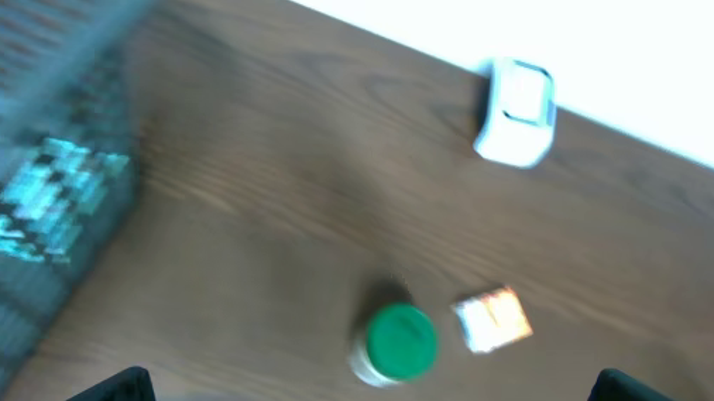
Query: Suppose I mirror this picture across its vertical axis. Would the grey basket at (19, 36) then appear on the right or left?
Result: right
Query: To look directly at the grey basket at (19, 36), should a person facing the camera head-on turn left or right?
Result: right
